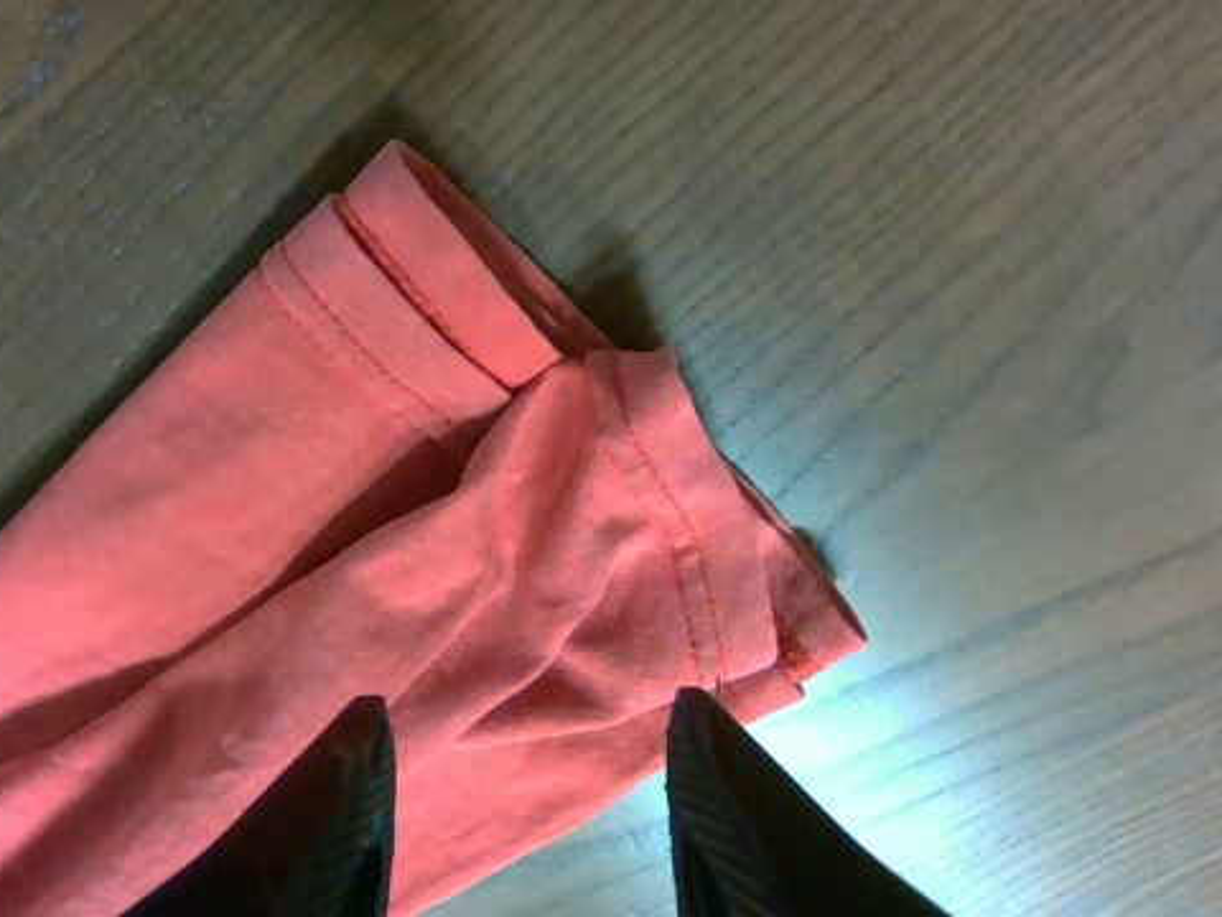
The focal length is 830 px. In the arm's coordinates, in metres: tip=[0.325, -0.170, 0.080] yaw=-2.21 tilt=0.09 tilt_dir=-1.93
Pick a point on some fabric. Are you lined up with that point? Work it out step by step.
Fabric: at (406, 505)
Where the gripper would land: (494, 479)
Offset right in the image ≈ -0.019 m
Offset up in the image ≈ -0.012 m
Image right, in the arm's axes = (cos(yaw), sin(yaw)) = (cos(-2.21), sin(-2.21)) = (-0.597, -0.803)
Image up, in the arm's axes = (-sin(yaw), cos(yaw)) = (0.803, -0.597)
Move = offset right * image right + offset up * image up = -0.019 * (-0.597, -0.803) + (-0.012) * (0.803, -0.597) = (0.002, 0.022) m
Goal = tip + move = (0.325, -0.170) + (0.002, 0.022) = (0.327, -0.148) m
Length of the move = sqrt(0.002^2 + 0.022^2) = 0.022 m
Lined up (within 0.02 m)? 0.022 >= 0.02, so no
